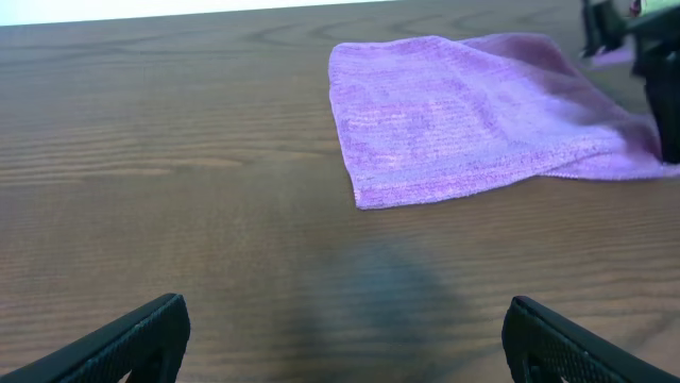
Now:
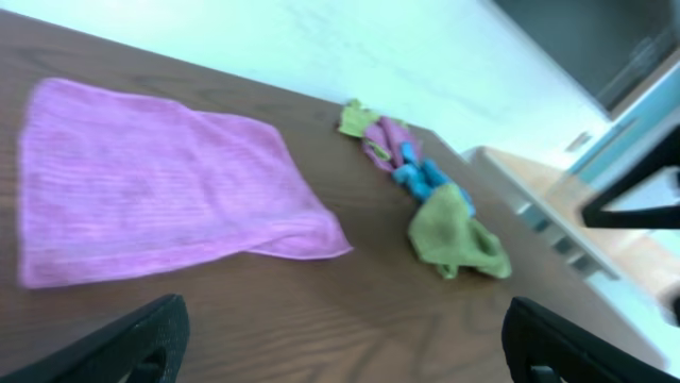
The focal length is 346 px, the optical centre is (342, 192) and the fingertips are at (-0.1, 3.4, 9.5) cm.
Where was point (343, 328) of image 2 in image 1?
out of view
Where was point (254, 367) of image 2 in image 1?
[574, 301]
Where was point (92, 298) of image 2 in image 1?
[407, 218]
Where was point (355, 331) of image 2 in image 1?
out of view
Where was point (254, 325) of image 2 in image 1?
[567, 253]
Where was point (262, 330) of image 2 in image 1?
[577, 261]
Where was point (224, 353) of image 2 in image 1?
[535, 281]
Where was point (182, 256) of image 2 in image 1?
[476, 181]
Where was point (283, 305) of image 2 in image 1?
[601, 234]
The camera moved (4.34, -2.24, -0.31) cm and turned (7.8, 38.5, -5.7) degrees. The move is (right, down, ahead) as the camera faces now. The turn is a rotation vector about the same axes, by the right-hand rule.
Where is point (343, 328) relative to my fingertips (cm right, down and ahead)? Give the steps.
Same point in image 1: out of view, so can't triangulate
Depth by eye ≈ 33.6 cm
Right of the camera = (x - centre x) * depth / focal length = (343 - 342) * 33.6 / 346 = 0.1 cm
Down from the camera = (y - centre y) * depth / focal length = (328 - 192) * 33.6 / 346 = 13.2 cm
Offset = (right, down, depth) - fingertips = (0.1, 13.2, 33.6) - (-0.1, 3.4, 9.5) = (0.2, 9.8, 24.1) cm
Is that point where the fingertips would close? no
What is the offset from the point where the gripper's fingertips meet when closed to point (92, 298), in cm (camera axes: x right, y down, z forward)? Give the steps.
Same point in image 1: (407, 218)
Lens distortion: small
With the camera's turn undone = (407, 218) rotated by (-7.8, -38.5, 5.7) degrees = (151, 268)
Disparity in x = 151 - 92 = 59 px
Pixels from centre = 151 - 342 = -191 px
Depth = (focal length * move right - pixels from centre * move ahead) / disparity = (346 * 4.34 - (-191) * (-0.31)) / 59 = (1501.64 - 59.21) / 59 = 1442.43 / 59 = 24.4 cm
Right of the camera ≈ -17.9 cm
Down from the camera ≈ 7.6 cm
Offset = (right, down, depth) - fingertips = (-17.9, 7.6, 24.4) - (-0.1, 3.4, 9.5) = (-17.8, 4.2, 14.9) cm
Is that point where the fingertips would close? no
